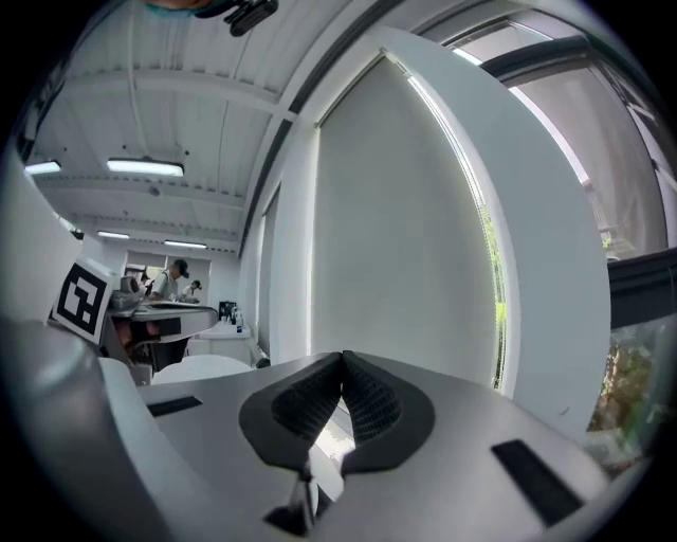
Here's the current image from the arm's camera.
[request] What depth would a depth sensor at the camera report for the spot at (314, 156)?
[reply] about 1057 millimetres
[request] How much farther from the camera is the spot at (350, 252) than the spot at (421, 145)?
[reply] about 235 millimetres
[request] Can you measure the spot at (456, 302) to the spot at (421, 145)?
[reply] about 470 millimetres
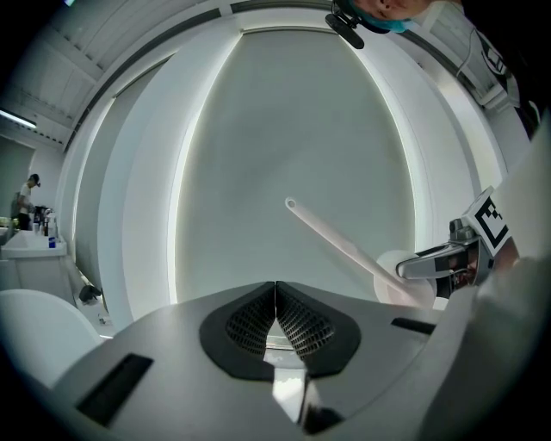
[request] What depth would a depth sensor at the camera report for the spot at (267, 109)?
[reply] about 364 millimetres
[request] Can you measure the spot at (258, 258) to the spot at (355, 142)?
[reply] about 454 millimetres
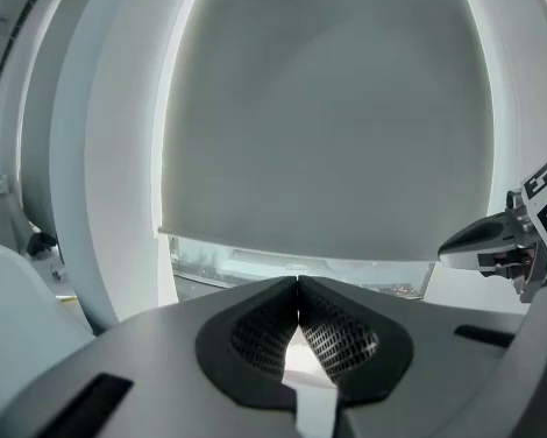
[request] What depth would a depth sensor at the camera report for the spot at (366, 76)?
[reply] about 236 millimetres
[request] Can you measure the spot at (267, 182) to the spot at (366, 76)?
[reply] about 285 millimetres
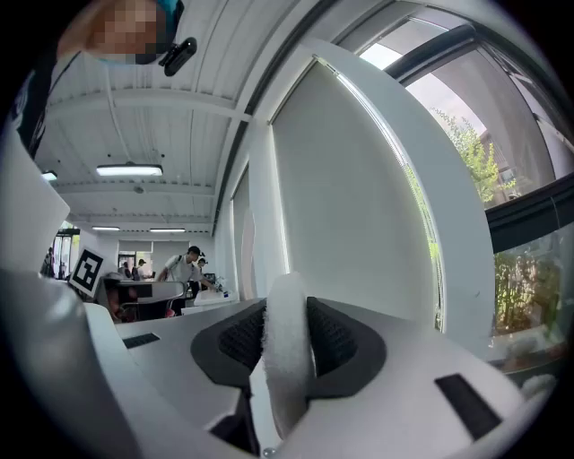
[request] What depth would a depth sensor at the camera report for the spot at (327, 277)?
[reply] about 631 millimetres
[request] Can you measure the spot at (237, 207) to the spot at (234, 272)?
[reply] about 1183 millimetres
